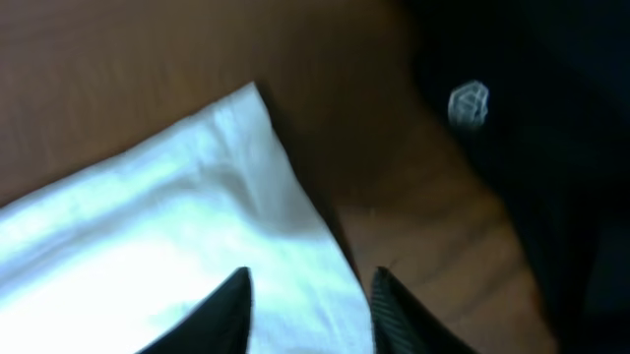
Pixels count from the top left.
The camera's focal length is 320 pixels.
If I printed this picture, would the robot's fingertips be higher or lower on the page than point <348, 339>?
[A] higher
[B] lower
[A] higher
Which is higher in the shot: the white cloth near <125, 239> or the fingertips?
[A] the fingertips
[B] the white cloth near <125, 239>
[B] the white cloth near <125, 239>
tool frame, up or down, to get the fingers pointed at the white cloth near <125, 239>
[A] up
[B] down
[B] down
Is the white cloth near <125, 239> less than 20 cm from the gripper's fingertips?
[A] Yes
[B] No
[A] Yes
